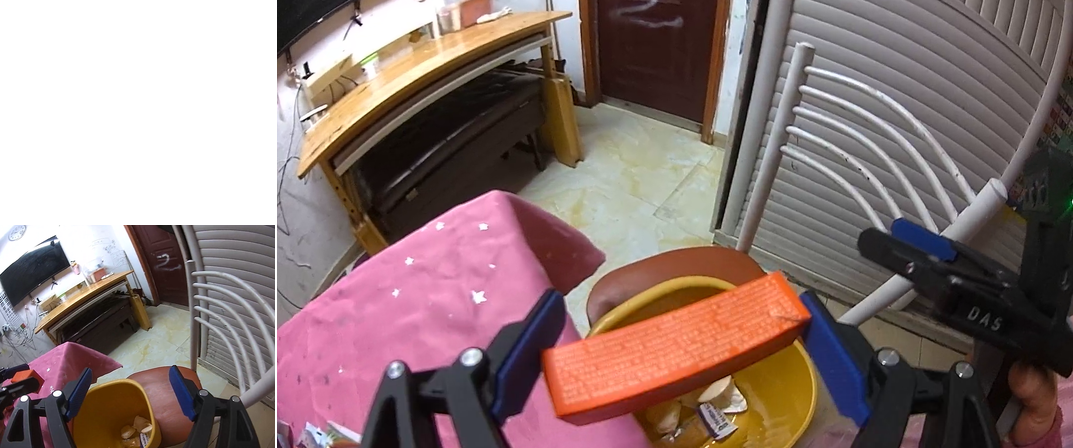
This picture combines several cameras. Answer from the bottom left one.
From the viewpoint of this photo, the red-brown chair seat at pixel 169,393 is 44.7 centimeters away.
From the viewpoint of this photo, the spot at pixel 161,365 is 109.9 centimeters away.
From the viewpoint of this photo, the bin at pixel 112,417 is 38.2 centimeters away.
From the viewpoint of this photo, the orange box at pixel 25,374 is 10.8 centimeters away.
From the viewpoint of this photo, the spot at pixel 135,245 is 141.9 centimeters away.
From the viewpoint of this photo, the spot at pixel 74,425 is 23.0 centimeters away.
